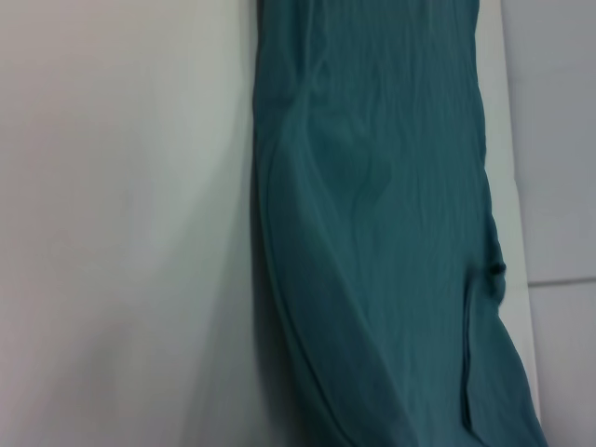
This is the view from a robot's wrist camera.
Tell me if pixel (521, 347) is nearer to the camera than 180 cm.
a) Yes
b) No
a
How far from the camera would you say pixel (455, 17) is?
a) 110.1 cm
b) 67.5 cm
b
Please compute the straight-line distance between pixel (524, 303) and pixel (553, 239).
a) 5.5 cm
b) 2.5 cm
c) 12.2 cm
c
